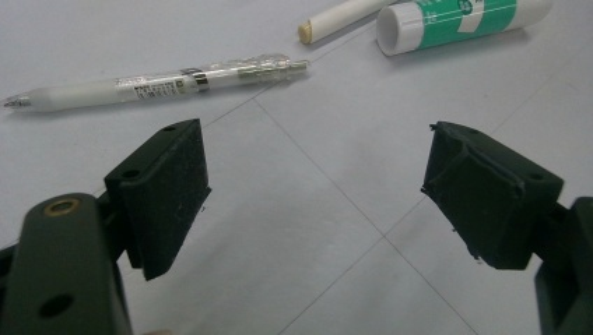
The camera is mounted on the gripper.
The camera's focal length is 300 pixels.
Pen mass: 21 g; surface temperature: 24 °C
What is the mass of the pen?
21 g
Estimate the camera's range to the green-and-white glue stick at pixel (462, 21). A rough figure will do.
About 6 in.
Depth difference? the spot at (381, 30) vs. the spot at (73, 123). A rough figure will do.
About 1 in.
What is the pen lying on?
The pen is lying on a pale, whitish surface marked with thin lines.
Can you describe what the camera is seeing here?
A pale surface with thin lines drawn across it is seen between two dark gripper fingers. Near the top are a white and clear pen, a white stick-like item with a tan end, and a white tube with a green label.
